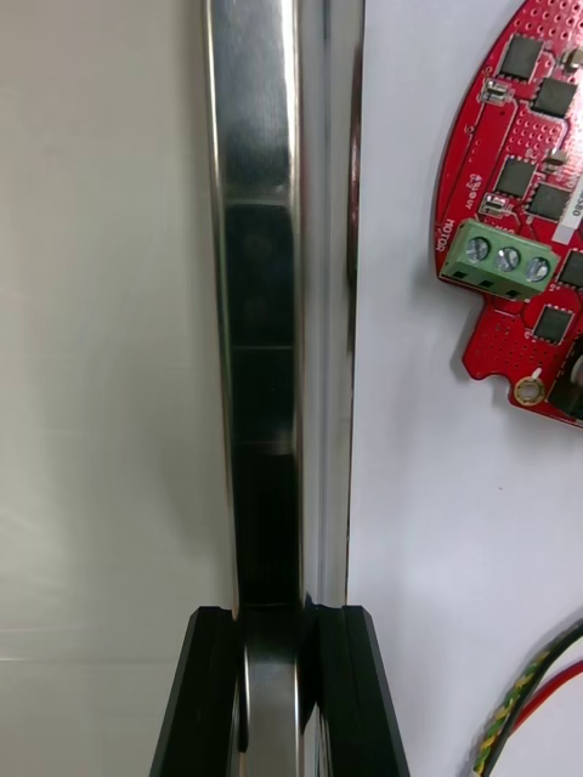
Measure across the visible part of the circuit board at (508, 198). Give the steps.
True span ≈ 6.6 cm
Endpoints: (508, 23), (508, 381)
Span in pixels = 381 - 23 = 358 px
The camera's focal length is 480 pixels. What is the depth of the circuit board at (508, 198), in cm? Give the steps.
Distance = focal length × true span / span in pixels = 480 × 6.6 / 358 = 8.8 cm
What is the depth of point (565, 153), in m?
0.09
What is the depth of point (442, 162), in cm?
9.0
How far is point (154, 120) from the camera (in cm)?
8.7
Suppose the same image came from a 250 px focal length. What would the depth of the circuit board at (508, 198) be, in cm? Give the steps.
Distance = focal length × true span / span in pixels = 250 × 6.6 / 358 = 4.6 cm
